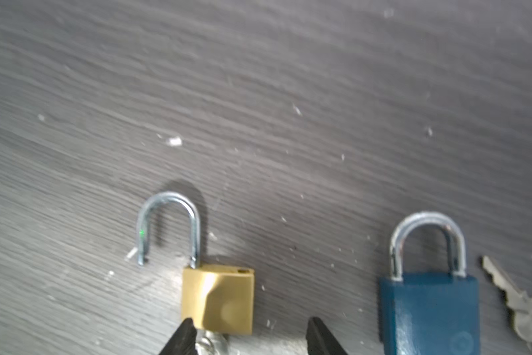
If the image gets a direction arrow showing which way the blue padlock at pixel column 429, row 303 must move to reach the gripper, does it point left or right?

Left.

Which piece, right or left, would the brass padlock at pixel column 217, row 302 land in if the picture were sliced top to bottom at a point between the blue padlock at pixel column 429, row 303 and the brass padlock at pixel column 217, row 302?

Left.

